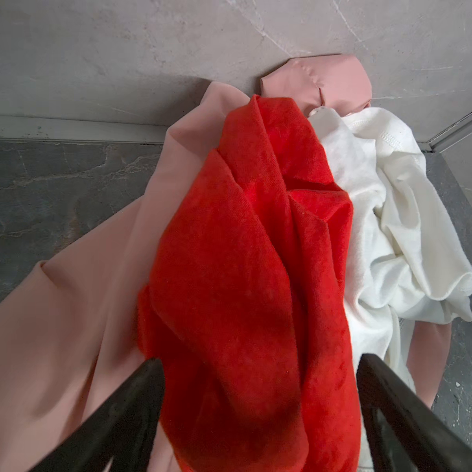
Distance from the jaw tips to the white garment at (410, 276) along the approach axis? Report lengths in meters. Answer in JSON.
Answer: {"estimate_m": 0.088}
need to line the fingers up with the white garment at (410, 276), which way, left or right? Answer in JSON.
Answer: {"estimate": "right"}
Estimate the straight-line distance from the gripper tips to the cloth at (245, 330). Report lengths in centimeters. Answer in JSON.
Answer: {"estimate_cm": 1.7}
